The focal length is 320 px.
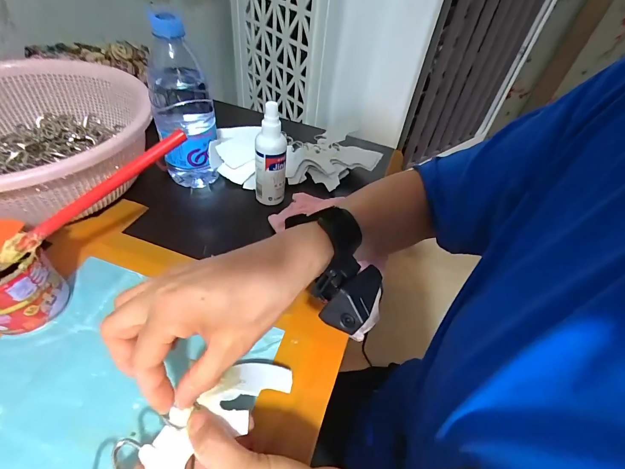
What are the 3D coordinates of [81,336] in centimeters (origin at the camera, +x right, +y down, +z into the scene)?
(-20.8, 9.2, 29.1)

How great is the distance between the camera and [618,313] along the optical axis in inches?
6.04

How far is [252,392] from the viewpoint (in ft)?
0.80

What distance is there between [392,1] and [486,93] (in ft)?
1.52

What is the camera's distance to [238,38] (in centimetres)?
83.9

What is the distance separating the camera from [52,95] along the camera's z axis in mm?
472

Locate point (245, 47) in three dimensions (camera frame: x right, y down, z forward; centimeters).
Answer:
(-17.5, -48.9, 84.5)

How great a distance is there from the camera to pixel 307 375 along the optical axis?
0.951 feet

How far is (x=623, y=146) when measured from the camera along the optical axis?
18.6cm

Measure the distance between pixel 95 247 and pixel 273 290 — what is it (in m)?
0.27

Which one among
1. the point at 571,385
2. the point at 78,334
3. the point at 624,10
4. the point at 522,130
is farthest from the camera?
the point at 624,10

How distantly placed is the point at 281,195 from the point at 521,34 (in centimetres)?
76.6

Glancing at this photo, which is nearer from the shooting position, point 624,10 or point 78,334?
point 78,334

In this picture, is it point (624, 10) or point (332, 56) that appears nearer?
point (332, 56)

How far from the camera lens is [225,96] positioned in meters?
0.95

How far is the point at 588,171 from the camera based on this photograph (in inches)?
7.95

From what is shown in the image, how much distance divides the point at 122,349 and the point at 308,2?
671 millimetres

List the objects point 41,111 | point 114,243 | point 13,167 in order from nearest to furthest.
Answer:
1. point 114,243
2. point 13,167
3. point 41,111

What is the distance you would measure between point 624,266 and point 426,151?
2.648 ft

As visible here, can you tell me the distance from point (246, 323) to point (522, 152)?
0.24 m

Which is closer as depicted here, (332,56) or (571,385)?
(571,385)

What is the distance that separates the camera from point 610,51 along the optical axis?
110.8 cm

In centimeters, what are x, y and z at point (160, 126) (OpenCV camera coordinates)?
(-18.6, -13.2, 39.5)
